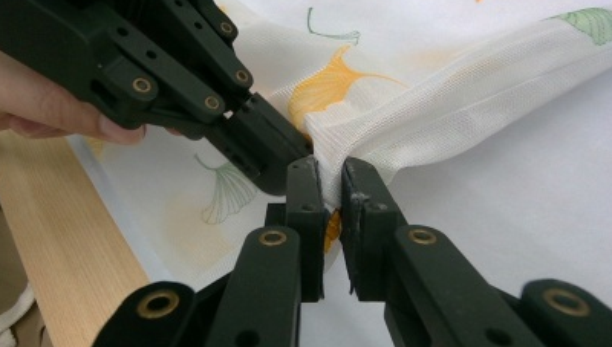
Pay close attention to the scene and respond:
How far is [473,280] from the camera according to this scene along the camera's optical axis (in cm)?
5.8

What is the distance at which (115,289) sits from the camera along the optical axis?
0.644ft

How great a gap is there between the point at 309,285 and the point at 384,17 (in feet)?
0.645

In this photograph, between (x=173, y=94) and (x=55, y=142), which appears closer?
(x=173, y=94)

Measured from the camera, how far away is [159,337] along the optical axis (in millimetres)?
50

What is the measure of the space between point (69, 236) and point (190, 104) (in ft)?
0.577

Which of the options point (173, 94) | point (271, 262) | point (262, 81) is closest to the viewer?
point (271, 262)

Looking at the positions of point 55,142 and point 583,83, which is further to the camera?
point 55,142

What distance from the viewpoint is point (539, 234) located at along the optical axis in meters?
0.145

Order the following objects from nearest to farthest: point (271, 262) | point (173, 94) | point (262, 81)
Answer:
point (271, 262) → point (173, 94) → point (262, 81)

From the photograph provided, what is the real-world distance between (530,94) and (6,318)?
327 millimetres

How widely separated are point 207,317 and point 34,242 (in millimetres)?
233

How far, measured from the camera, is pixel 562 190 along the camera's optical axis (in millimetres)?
151

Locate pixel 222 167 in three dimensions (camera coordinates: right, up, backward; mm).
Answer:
(-50, 4, -200)

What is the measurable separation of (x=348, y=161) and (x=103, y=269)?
0.595ft

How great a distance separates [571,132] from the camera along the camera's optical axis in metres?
0.161

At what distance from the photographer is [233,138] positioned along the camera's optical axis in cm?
12.7

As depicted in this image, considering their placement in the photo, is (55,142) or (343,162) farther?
(55,142)

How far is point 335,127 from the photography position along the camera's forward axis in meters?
0.121

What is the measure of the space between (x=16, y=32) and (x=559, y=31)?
197 mm

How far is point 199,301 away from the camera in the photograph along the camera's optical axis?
0.200 feet

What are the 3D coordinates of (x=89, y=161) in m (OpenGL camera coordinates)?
(-0.154, 0.009, -0.236)

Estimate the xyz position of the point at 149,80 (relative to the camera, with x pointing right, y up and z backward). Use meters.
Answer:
(-0.047, 0.028, -0.101)
